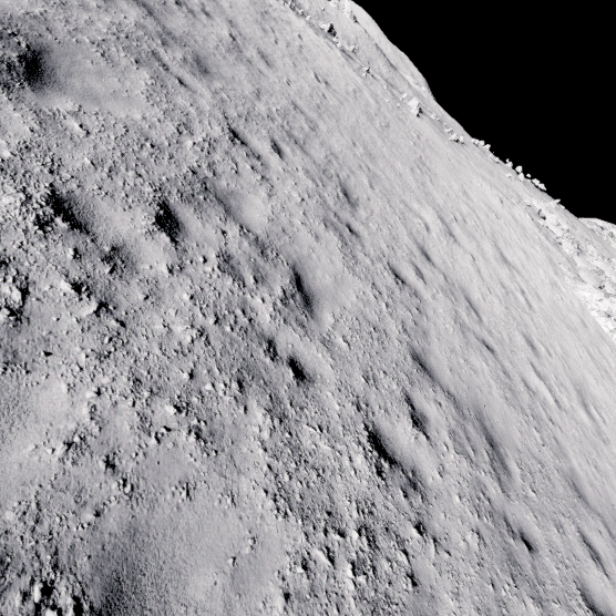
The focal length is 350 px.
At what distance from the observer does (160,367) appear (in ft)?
9.83

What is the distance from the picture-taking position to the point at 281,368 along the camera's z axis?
3931 mm

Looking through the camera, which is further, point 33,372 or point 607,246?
point 607,246

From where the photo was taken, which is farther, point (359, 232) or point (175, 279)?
point (359, 232)

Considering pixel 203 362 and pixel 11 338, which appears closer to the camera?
pixel 11 338

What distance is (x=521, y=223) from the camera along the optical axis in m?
16.8

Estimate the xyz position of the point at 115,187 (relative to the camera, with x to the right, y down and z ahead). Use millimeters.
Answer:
(-2118, -1320, 3872)

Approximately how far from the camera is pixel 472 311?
348 inches

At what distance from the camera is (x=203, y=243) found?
429 cm

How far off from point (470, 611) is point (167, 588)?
3.19 m

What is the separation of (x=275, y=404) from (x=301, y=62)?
13.9 m

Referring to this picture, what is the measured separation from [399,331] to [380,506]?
3.04 metres

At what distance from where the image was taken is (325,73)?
14295 millimetres

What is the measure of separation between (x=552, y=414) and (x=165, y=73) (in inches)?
417

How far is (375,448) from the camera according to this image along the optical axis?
4108 mm

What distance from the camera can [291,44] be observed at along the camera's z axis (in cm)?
1399

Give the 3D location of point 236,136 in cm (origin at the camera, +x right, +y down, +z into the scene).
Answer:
(-133, -316, 655)

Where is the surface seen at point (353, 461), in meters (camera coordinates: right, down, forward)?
(0.49, 1.65, 3.80)

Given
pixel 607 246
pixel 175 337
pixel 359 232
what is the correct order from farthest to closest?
pixel 607 246
pixel 359 232
pixel 175 337

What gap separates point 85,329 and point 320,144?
26.5ft

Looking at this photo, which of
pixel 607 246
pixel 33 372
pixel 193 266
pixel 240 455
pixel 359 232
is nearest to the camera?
pixel 33 372

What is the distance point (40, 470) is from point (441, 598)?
12.2 feet

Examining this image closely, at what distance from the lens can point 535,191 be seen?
909 inches
